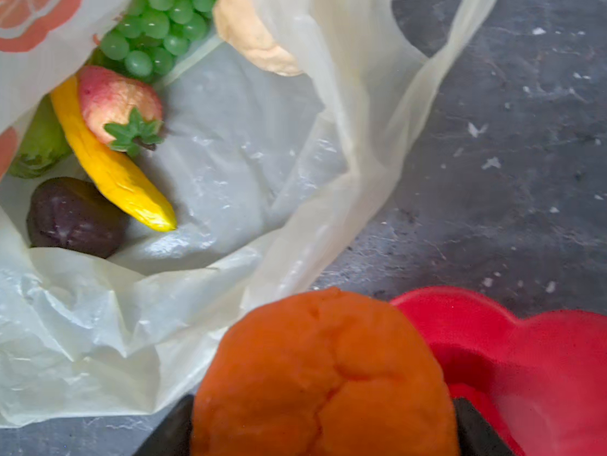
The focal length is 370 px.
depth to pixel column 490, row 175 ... 9.2 inches
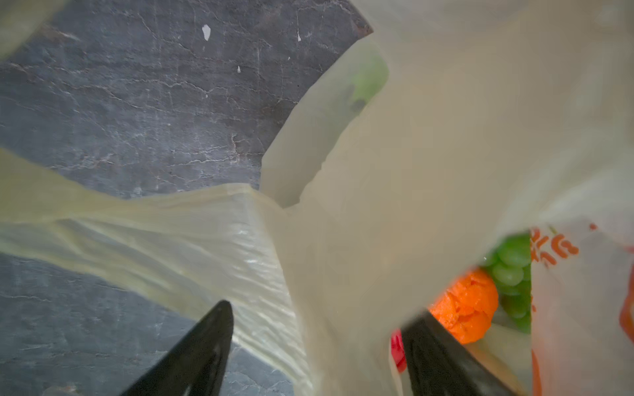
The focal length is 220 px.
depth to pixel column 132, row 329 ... 7.7 inches
